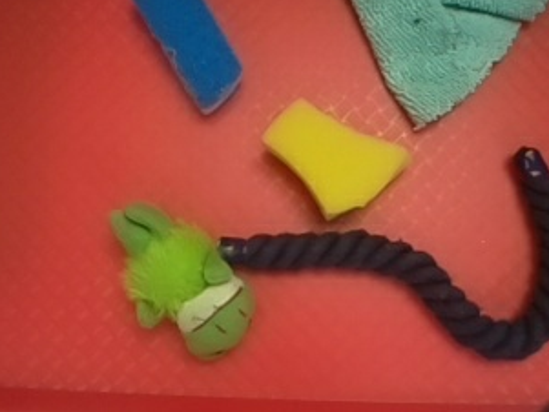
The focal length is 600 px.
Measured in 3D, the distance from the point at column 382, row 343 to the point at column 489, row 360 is 48 millimetres.
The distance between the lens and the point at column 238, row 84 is 271 millimetres.
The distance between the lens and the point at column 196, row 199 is 272 millimetres.
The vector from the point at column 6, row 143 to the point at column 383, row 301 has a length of 186 millimetres.
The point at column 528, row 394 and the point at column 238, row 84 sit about 188 millimetres from each other.
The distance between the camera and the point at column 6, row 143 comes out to 280 millimetres.
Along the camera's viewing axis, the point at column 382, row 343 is 259 millimetres out.
